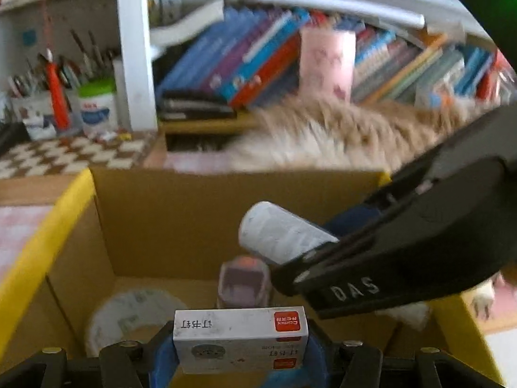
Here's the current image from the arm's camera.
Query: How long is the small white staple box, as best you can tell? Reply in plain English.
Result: The maximum extent of the small white staple box is roughly 4.5 cm.
